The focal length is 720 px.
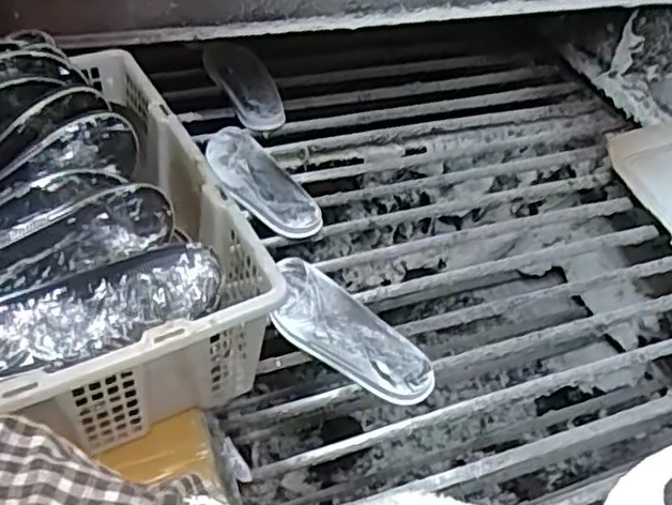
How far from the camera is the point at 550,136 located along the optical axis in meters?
1.29

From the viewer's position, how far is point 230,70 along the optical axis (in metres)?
1.26

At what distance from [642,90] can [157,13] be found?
867mm

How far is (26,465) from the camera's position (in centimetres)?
36.1

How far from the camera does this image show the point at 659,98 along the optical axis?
1.31 m

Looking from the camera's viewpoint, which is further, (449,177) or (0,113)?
(449,177)

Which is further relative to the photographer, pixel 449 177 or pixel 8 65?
pixel 449 177

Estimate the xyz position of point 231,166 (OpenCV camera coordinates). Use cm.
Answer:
(-15.2, -12.6, 105.0)

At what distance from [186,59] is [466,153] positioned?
508 millimetres

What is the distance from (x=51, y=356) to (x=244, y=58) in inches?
30.71

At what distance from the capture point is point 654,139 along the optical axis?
120.2 cm

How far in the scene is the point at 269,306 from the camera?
630mm

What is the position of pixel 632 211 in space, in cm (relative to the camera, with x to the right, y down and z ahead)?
(47.9, -6.6, 115.8)

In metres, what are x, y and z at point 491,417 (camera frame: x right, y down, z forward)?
(0.298, 0.316, 1.374)

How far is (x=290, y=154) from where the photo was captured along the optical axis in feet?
3.80

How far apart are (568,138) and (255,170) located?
0.60 meters

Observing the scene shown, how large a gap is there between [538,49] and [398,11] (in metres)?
0.49

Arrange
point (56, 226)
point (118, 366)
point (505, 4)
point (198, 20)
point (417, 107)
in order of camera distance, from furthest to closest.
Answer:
1. point (417, 107)
2. point (505, 4)
3. point (198, 20)
4. point (56, 226)
5. point (118, 366)

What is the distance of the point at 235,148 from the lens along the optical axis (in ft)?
3.53

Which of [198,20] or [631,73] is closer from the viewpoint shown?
[198,20]

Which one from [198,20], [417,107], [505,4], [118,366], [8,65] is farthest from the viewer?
[417,107]

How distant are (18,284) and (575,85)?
1132 mm

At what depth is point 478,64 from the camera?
1.43 m
